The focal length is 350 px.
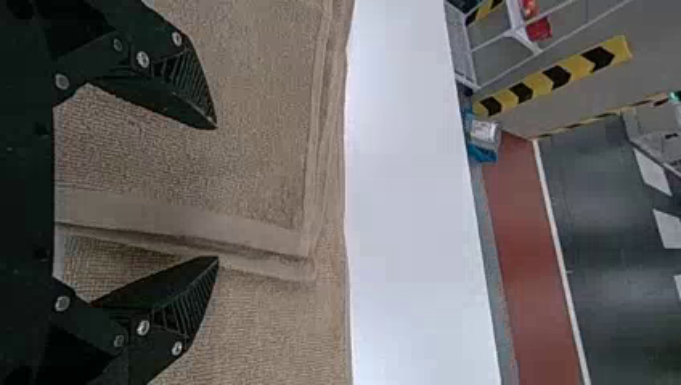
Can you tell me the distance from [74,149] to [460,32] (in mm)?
2414

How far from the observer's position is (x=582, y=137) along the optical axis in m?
3.72

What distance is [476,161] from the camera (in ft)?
6.91

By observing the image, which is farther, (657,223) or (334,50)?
(657,223)

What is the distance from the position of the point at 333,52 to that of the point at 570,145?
383.1 centimetres

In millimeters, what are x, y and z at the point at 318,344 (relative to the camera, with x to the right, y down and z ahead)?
(-19, 109, 248)

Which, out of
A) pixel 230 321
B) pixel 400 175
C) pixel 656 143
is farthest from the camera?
pixel 656 143

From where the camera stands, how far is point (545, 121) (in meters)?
2.35

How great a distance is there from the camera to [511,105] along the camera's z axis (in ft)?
6.80

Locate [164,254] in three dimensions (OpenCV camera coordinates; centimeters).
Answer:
(-10.5, 3.7, 20.1)

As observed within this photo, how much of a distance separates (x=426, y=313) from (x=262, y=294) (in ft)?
0.55

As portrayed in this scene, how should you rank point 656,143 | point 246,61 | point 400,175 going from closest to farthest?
1. point 246,61
2. point 400,175
3. point 656,143

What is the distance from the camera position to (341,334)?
0.26 meters

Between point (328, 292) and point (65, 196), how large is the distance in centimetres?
17.2

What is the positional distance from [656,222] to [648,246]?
0.99 m

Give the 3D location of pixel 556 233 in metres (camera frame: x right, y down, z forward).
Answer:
(1.600, 0.322, 2.629)

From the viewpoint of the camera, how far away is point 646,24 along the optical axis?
1.56m

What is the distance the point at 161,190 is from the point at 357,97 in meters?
0.21

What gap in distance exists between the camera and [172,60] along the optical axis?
0.507 ft

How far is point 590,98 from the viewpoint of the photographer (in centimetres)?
206.2

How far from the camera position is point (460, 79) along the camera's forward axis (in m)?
2.07

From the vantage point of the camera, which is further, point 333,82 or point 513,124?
point 513,124

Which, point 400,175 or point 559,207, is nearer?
point 400,175
